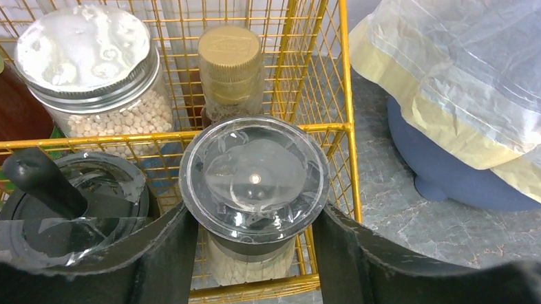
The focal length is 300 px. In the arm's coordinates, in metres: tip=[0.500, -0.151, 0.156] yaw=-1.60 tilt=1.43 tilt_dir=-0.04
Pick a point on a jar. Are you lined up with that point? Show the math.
Jar: pixel (228, 46)
Going straight down, the gripper lands at: (256, 204)
Error right in the image: about -0.017 m
Error up in the image: about 0.054 m
Image right, in the arm's axes = (cos(yaw), sin(yaw)) = (cos(-1.60), sin(-1.60)) = (-0.029, -1.000)
Image up, in the arm's axes = (-sin(yaw), cos(yaw)) = (1.000, -0.029)
Move = error right * image right + error up * image up = -0.017 * (-0.029, -1.000) + 0.054 * (1.000, -0.029) = (0.054, 0.015) m
New position = tip + move = (0.500, -0.151) + (0.054, 0.015) = (0.554, -0.136) m
Length of the move = sqrt(0.054^2 + 0.015^2) = 0.056 m
Lined up (within 0.02 m)? 0.056 >= 0.02, so no
